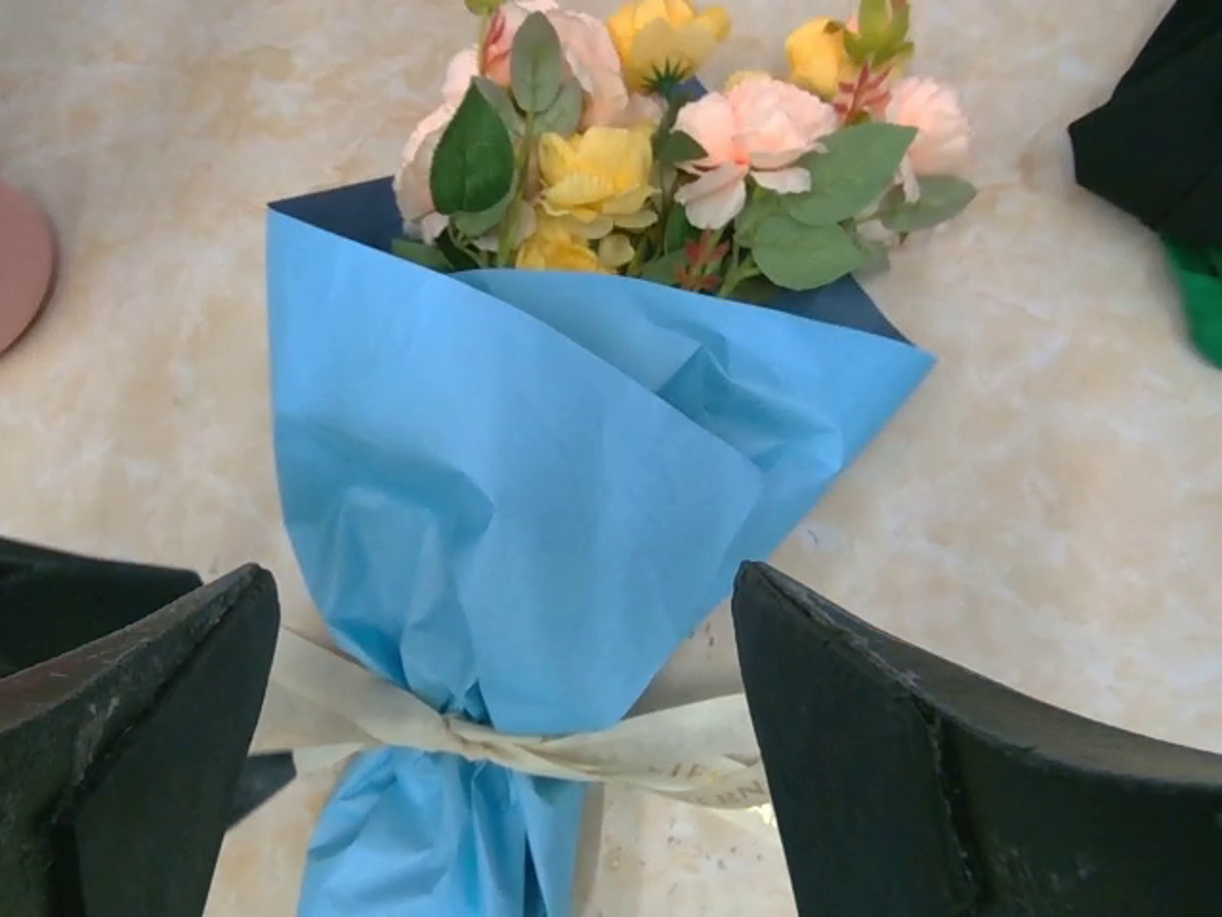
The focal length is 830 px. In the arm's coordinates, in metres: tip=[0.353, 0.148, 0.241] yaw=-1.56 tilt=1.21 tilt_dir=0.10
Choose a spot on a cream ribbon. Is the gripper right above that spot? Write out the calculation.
Cream ribbon: pixel (678, 753)
Where the gripper would land: (611, 665)
Gap right in the image ≈ 0.021 m
Gap up in the image ≈ -0.030 m
Image right, in the arm's axes = (cos(yaw), sin(yaw)) = (cos(-1.56), sin(-1.56)) = (0.011, -1.000)
Image up, in the arm's axes = (-sin(yaw), cos(yaw)) = (1.000, 0.011)
Move = gap right × image right + gap up × image up = 0.021 × (0.011, -1.000) + (-0.030) × (1.000, 0.011) = (-0.030, -0.021) m
Target = tip + move = (0.353, 0.148) + (-0.030, -0.021) = (0.323, 0.127) m
Distance to move = √((-0.030)² + (-0.021)²) = 0.037 m
Lined up (within 0.02 m)? 0.037 ≥ 0.02, so no
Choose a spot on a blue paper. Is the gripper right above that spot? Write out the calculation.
Blue paper: pixel (568, 438)
Where the gripper would land: (611, 665)
Gap right in the image ≈ -0.010 m
Gap up in the image ≈ 0.076 m
Image right, in the arm's axes = (cos(yaw), sin(yaw)) = (cos(-1.56), sin(-1.56)) = (0.011, -1.000)
Image up, in the arm's axes = (-sin(yaw), cos(yaw)) = (1.000, 0.011)
Move = gap right × image right + gap up × image up = -0.010 × (0.011, -1.000) + 0.076 × (1.000, 0.011) = (0.076, 0.011) m
Target = tip + move = (0.353, 0.148) + (0.076, 0.011) = (0.429, 0.159) m
Distance to move = √(0.076² + 0.011²) = 0.077 m
Lined up (within 0.02 m)? 0.077 ≥ 0.02, so no
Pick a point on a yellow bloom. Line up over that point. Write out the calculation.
Yellow bloom: pixel (594, 163)
Where the gripper would land: (611, 665)
Gap right in the image ≈ 0.002 m
Gap up in the image ≈ 0.199 m
Image right, in the arm's axes = (cos(yaw), sin(yaw)) = (cos(-1.56), sin(-1.56)) = (0.011, -1.000)
Image up, in the arm's axes = (-sin(yaw), cos(yaw)) = (1.000, 0.011)
Move = gap right × image right + gap up × image up = 0.002 × (0.011, -1.000) + 0.199 × (1.000, 0.011) = (0.199, 0.000) m
Target = tip + move = (0.353, 0.148) + (0.199, 0.000) = (0.552, 0.148) m
Distance to move = √(0.199² + 0.000²) = 0.199 m
Lined up before moving (within 0.02 m)? 0.199 ≥ 0.02, so no
